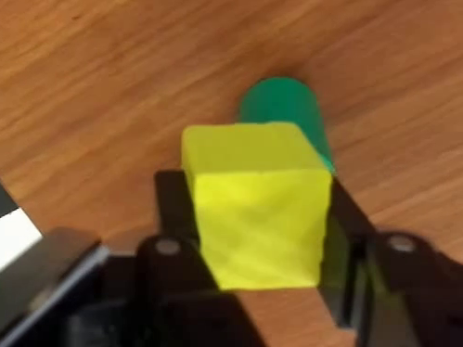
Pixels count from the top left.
Between the green block located at (284, 100) and the yellow block located at (258, 213), which is further from where the shot was taken? the green block
How wide does the hand have to open to take the yellow block located at (258, 213)? Answer in metres. 0.031 m
Find the distance between the green block located at (284, 100) and the yellow block located at (258, 213). Answer in metres. 0.098 m
